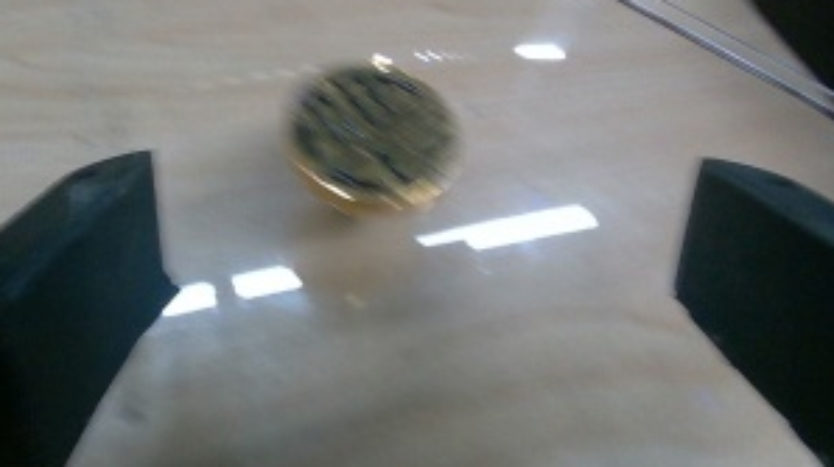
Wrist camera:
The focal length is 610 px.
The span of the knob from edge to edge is 0.032 m.
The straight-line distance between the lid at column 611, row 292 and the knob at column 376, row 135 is 0.071 m.
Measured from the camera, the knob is 0.114 m away.
